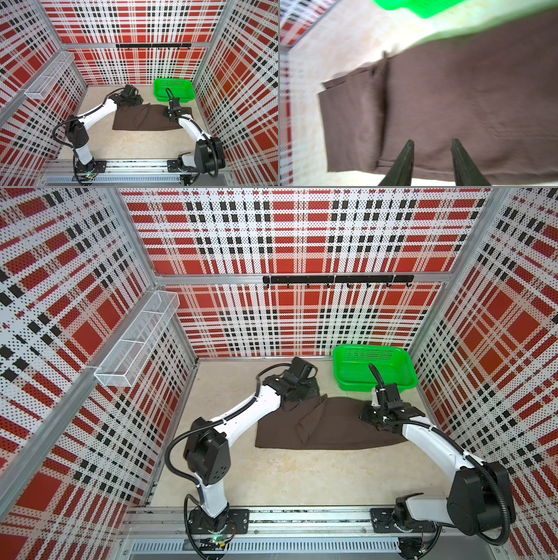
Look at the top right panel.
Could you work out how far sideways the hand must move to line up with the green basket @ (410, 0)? left 0.029m
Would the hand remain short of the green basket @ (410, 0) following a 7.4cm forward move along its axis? yes
